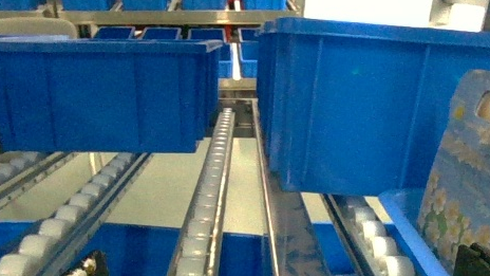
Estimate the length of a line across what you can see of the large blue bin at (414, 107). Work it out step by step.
Real size ≈ 15.4 cm
Endpoints: (409, 186), (420, 29)
Apparent size = sqrt((420 - 409)^2 + (186 - 29)^2) = 157 px
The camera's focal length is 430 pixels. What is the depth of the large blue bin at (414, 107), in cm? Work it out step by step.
Distance = focal length * real size / apparent size = 430 * 15.4 / 157 = 42.2 cm
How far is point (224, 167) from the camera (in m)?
0.648
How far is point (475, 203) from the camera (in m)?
0.287
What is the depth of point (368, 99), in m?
0.403
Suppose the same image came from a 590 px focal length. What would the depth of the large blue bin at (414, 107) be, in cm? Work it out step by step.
Distance = focal length * real size / apparent size = 590 * 15.4 / 157 = 57.9 cm
